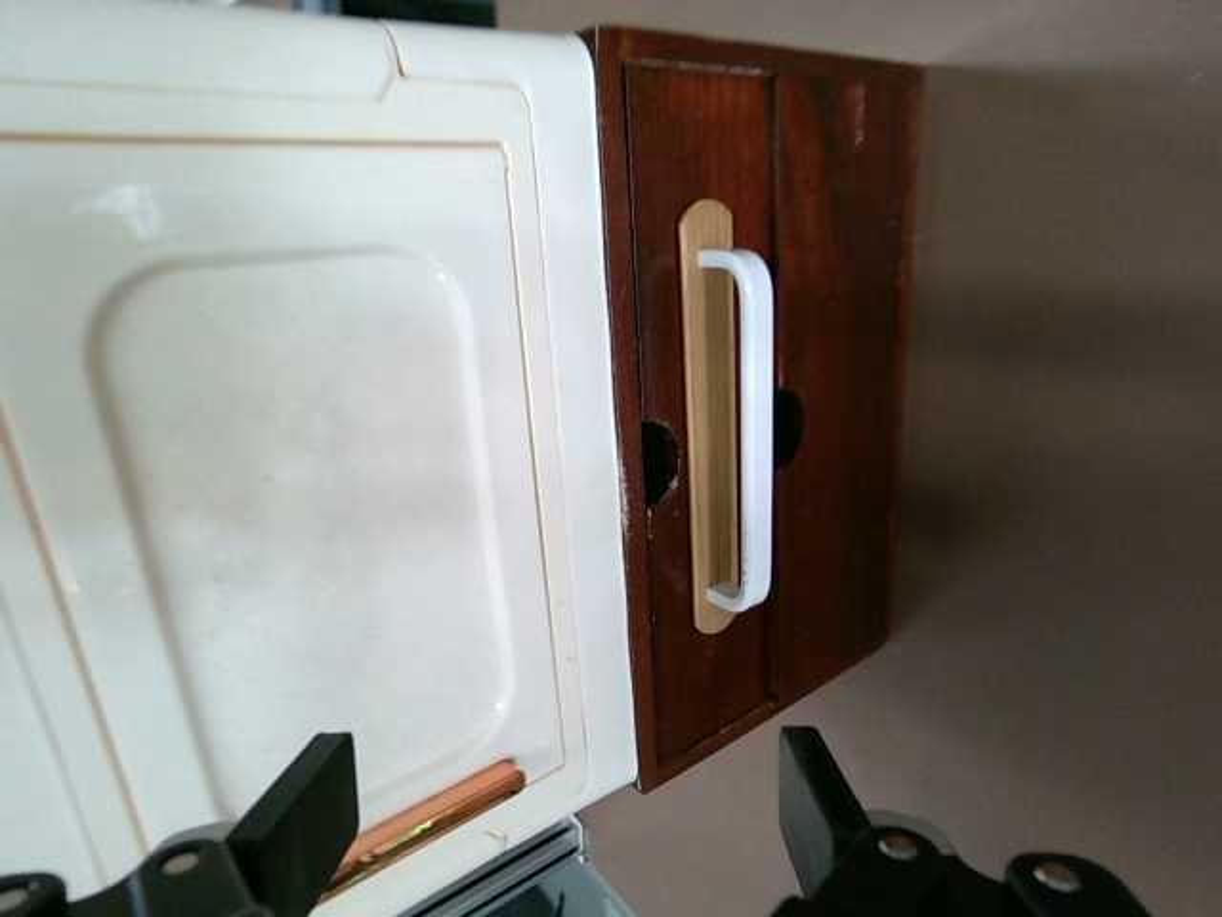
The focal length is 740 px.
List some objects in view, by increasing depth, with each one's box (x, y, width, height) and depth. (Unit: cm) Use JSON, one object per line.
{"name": "white plastic cabinet", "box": [0, 0, 636, 915], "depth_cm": 24.2}
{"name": "dark wooden drawer box", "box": [588, 29, 332, 760], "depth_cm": 33.7}

